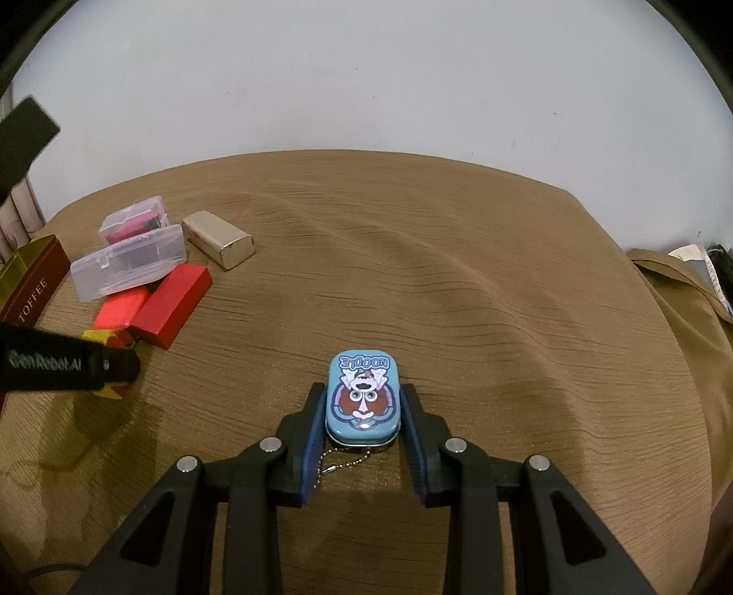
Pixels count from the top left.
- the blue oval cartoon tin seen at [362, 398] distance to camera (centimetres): 11.2
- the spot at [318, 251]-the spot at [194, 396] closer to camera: spot at [194, 396]
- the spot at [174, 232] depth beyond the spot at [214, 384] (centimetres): 4.5
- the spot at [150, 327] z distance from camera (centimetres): 13.9
